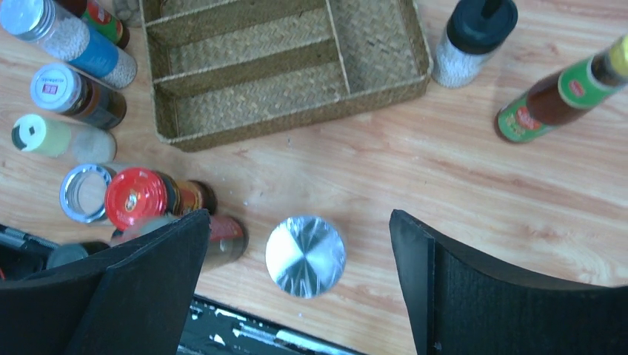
Q: does the gripper's pointing line pass within 5 cm of the woven tray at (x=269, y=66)
a) No
b) Yes
A: a) No
Q: quick check: the yellow-capped bottle left or right of the tool tip
a) left
b) right
A: b) right
Q: how far do I still have to push forward to be even with the woven tray
a) 44.8 cm
b) 30.4 cm
c) 66.0 cm
d) 97.3 cm
A: b) 30.4 cm
